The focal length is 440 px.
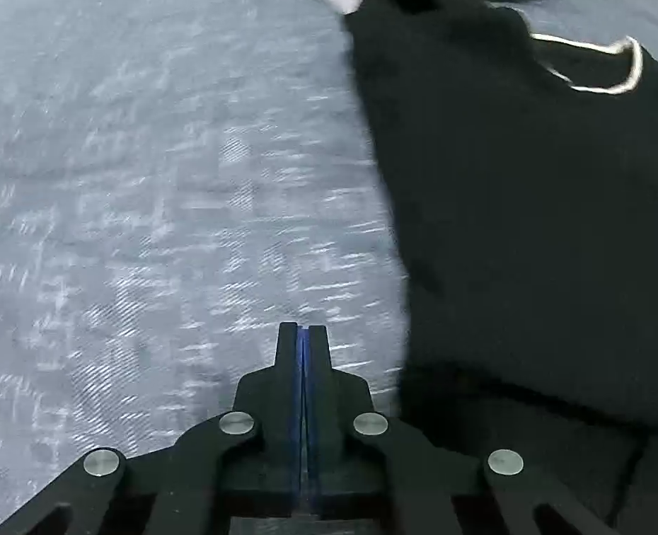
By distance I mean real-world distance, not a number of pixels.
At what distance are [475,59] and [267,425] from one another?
0.687 feet

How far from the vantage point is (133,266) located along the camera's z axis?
15.2 cm

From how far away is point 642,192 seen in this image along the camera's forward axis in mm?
187

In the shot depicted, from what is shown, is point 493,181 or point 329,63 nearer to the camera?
point 493,181

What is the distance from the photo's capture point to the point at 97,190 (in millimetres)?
167

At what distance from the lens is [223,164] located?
181mm

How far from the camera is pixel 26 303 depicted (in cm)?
13.7

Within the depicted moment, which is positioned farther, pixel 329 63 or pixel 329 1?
pixel 329 1

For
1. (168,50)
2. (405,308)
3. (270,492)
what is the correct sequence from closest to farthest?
(270,492) → (405,308) → (168,50)

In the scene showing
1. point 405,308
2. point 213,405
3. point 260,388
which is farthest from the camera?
point 405,308

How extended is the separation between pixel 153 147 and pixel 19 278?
84 mm

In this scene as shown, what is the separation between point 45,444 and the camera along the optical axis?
4.51 inches

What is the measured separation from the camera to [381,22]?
20.7 centimetres

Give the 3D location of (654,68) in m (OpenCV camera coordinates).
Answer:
(0.284, -0.157, 0.268)

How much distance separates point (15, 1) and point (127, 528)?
1.322 ft

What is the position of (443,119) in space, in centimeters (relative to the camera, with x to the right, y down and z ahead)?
(5.3, -6.5, 18.5)

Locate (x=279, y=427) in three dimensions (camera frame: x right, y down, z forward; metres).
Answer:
(-0.010, 0.033, 0.085)

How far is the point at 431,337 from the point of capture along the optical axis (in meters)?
0.148

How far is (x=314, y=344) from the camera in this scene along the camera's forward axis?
114 millimetres

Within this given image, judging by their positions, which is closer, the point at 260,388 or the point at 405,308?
the point at 260,388

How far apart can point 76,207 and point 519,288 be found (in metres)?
0.181

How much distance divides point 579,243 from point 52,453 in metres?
0.216

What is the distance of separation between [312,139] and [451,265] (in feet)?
0.282
